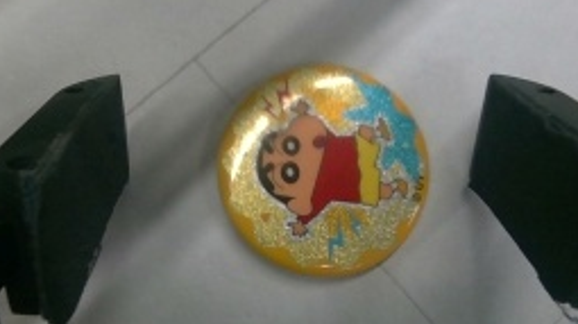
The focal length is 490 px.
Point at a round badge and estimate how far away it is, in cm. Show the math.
Location: (325, 166)
Edges: (249, 96), (397, 244)
Apparent span = √((397 - 249)² + (244 - 96)²) = 209 px
True span ≈ 4.2 cm
Distance = focal length · true span / apparent span = 490 · 4.2 / 209 = 9.8 cm
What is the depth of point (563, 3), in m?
0.111
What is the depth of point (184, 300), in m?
0.099
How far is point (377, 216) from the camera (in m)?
0.098
